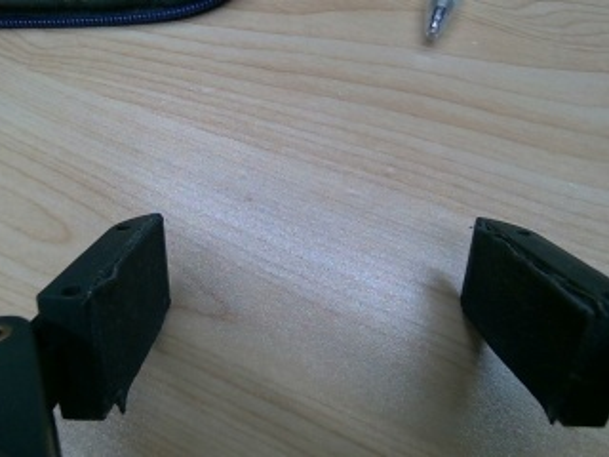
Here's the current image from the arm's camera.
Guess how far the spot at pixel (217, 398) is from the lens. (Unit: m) Looking through the camera, the spot at pixel (217, 398) is about 0.092 metres away.
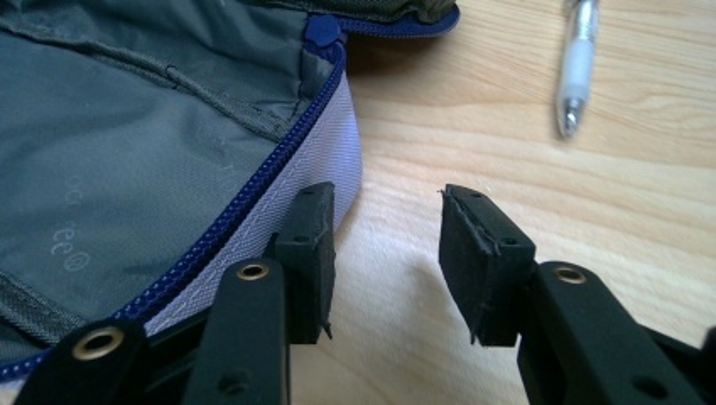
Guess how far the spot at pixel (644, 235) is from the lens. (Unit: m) Looking through the camera, the spot at pixel (644, 235) is about 0.126 metres away.
